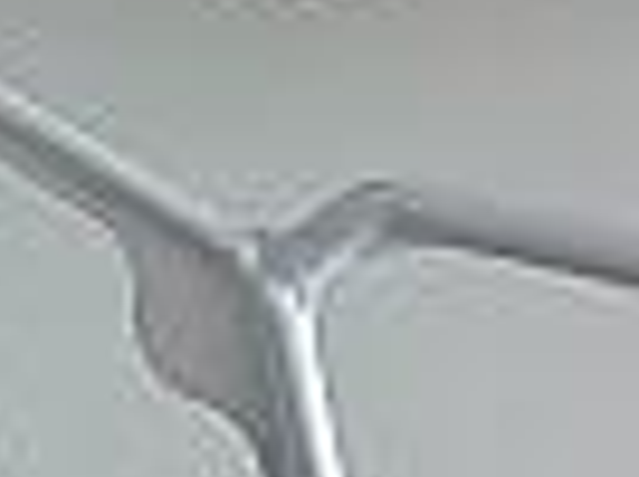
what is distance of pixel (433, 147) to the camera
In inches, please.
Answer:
Roughly 12.5 in.
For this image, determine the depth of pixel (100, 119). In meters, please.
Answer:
Roughly 0.297 m.
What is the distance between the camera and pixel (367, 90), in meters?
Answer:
Roughly 0.314 m.
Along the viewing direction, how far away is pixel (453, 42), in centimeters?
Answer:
Roughly 32.0 cm.
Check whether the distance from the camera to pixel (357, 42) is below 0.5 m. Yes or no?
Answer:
Yes.
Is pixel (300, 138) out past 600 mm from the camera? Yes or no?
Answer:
No.
